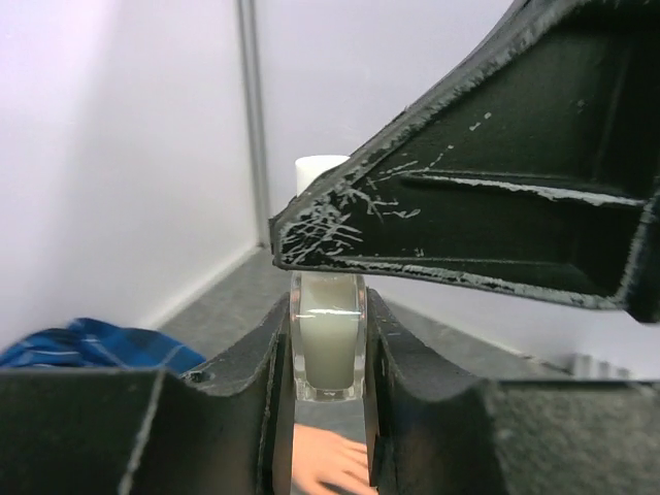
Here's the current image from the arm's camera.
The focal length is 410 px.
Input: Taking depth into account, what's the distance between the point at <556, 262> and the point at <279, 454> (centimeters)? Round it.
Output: 8cm
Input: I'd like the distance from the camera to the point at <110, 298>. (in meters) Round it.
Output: 0.69m
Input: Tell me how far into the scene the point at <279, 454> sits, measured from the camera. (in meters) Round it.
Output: 0.09m
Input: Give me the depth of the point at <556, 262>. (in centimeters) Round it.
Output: 9cm
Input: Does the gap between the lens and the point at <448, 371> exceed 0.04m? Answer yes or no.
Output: yes
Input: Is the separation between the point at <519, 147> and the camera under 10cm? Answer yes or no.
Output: yes
